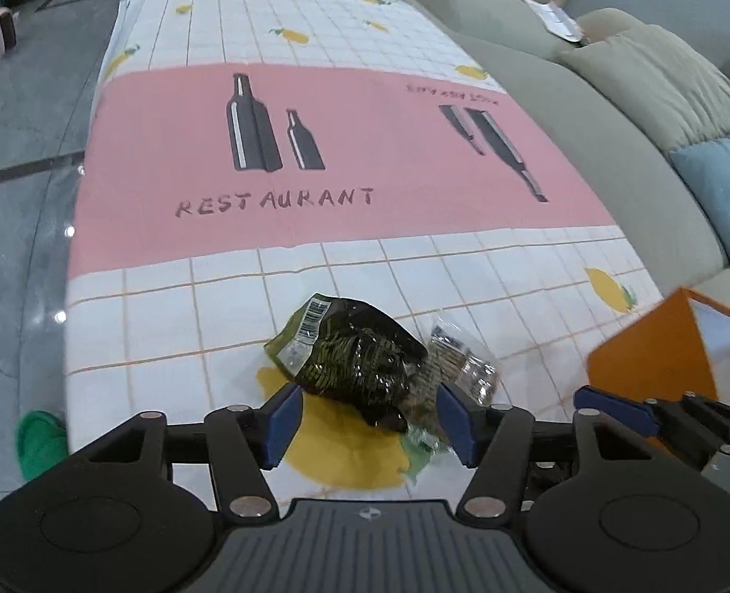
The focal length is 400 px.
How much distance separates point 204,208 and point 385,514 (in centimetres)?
27.7

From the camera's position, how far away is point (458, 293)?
30.8 cm

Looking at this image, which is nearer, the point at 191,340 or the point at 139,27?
the point at 191,340

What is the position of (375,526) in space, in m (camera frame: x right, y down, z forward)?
(0.002, 0.037, 0.056)

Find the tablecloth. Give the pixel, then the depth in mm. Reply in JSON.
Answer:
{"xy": [313, 126], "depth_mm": 374}

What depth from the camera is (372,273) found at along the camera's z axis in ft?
0.97

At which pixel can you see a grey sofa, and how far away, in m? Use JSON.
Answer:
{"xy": [608, 115], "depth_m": 0.700}

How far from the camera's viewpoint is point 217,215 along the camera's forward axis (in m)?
0.28

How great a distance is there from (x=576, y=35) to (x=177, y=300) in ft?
4.30

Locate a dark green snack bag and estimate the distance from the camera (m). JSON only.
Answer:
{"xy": [351, 356], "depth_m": 0.223}

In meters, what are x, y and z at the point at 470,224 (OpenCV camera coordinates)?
(0.097, -0.066, 0.357)

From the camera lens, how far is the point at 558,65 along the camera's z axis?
82.3 centimetres

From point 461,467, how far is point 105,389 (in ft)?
0.74

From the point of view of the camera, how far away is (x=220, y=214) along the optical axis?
28.5cm

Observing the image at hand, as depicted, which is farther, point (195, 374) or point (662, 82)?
point (662, 82)

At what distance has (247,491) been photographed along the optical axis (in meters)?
0.07

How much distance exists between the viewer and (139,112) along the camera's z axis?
32.6cm

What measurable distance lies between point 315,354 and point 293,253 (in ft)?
0.28

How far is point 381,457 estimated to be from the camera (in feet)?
0.73

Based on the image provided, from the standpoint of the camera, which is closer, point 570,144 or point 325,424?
point 325,424
